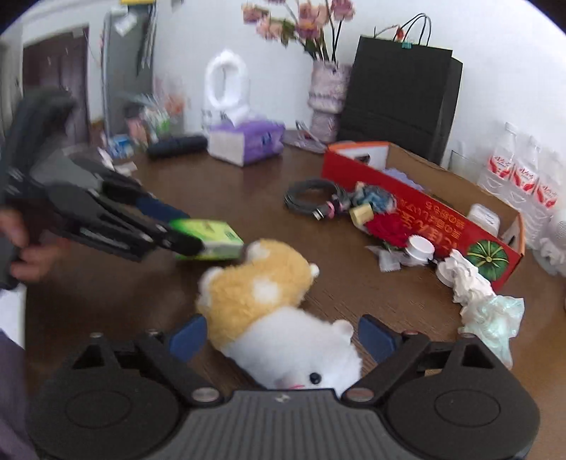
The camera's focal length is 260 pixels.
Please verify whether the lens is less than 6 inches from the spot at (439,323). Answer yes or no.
No

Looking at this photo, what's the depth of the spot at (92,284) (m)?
0.219

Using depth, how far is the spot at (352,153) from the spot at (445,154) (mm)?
291

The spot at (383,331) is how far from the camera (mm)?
106

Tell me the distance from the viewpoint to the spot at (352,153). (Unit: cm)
43.2

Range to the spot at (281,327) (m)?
0.146

